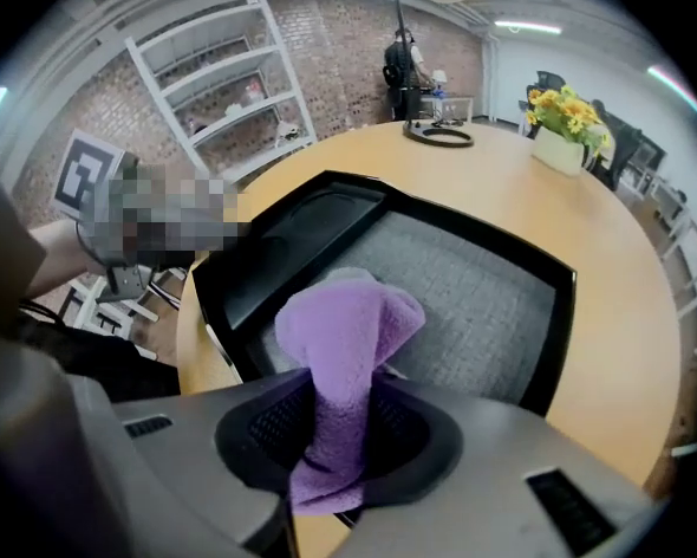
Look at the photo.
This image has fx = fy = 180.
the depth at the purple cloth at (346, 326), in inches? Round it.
4 inches
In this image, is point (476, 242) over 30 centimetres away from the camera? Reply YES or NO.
NO
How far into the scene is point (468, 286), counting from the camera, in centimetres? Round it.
13 centimetres
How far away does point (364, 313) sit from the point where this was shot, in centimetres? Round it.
10 centimetres
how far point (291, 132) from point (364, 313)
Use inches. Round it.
72 inches
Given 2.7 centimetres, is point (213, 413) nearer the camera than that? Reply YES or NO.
NO
